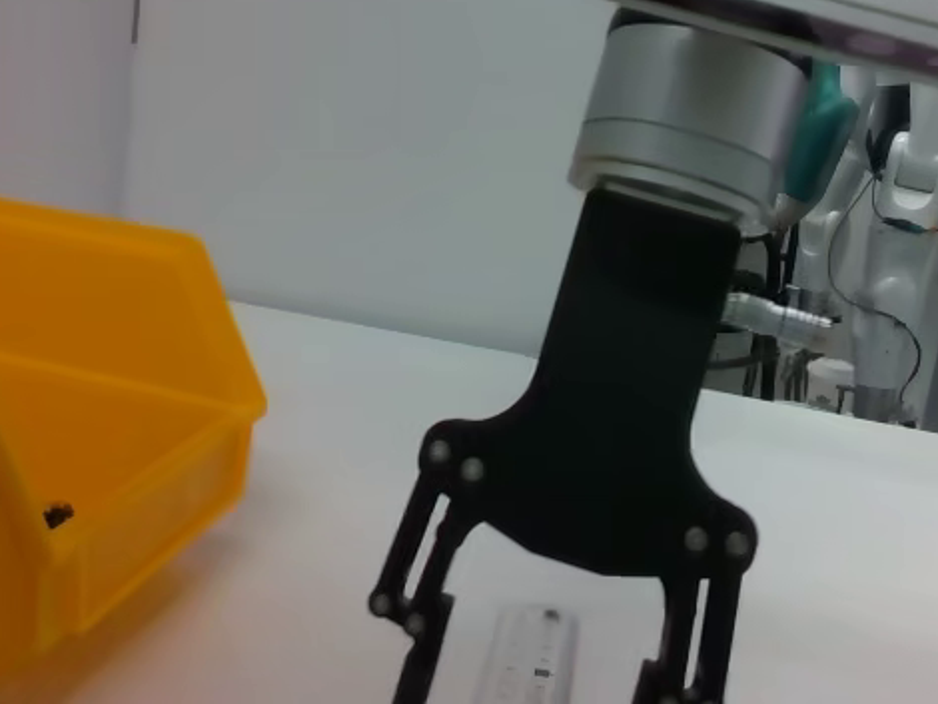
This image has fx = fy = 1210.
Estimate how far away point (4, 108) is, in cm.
66.7
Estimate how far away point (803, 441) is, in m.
0.687
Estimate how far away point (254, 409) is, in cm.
45.6
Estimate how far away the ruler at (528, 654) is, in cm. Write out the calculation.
Actual span ≈ 3.3 cm
Endpoints: (485, 654), (575, 654)
Span in the image = 575 - 485 = 90 px
Depth = focal length · actual span / span in the image = 1210 · 3.3 / 90 = 44.4 cm
